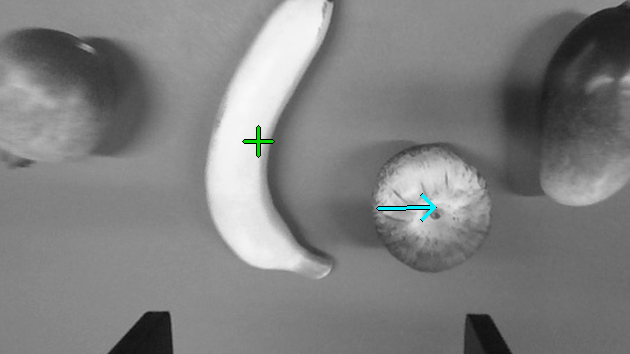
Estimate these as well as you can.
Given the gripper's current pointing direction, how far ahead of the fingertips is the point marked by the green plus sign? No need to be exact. 145 mm.
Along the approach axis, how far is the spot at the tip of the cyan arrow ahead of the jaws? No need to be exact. 125 mm.
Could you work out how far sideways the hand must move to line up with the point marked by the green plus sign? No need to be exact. 45 mm to the left.
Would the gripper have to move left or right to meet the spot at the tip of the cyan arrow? Right.
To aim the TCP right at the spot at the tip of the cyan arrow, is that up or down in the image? Up.
